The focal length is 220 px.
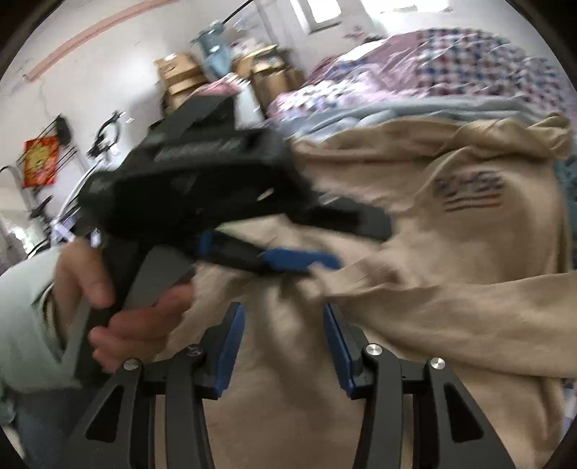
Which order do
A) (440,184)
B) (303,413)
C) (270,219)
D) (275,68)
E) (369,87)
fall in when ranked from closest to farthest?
(303,413), (440,184), (270,219), (369,87), (275,68)

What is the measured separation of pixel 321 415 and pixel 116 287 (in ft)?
0.45

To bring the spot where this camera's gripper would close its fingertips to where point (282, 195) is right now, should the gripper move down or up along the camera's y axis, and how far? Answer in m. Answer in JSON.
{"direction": "up", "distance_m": 0.058}

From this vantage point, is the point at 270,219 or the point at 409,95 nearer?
the point at 270,219

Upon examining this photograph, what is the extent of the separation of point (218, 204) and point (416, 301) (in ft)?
0.41

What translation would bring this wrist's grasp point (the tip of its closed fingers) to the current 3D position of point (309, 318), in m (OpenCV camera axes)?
(0.015, 0.009, 0.014)

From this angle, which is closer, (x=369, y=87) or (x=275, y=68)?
(x=369, y=87)

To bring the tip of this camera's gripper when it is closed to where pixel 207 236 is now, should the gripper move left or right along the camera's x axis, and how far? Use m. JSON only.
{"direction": "left", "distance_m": 0.052}

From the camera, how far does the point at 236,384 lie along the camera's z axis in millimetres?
137

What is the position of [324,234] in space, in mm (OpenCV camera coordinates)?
(38, -15, 209)

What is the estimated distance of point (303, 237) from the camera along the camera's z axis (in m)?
0.21

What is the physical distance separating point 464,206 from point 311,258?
0.15 m

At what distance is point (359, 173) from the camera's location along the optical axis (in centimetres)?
28.2

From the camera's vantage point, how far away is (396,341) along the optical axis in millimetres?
115

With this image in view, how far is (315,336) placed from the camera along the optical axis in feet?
0.44

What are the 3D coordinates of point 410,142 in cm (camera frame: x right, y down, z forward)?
(16.0, -13.8, 22.5)

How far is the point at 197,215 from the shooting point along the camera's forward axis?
0.09 metres

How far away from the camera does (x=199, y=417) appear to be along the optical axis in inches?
1.94

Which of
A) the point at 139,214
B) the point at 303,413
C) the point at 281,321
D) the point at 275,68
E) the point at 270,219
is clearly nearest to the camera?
the point at 139,214

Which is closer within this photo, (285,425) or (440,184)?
(285,425)

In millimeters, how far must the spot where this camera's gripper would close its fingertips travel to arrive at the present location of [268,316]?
37

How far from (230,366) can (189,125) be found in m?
0.13

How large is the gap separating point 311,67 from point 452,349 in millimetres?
1690

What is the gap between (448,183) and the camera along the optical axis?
0.17 meters

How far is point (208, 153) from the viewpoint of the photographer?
0.07m

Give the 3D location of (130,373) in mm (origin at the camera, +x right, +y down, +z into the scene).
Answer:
(-56, 45, 57)

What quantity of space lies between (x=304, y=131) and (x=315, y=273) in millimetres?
493
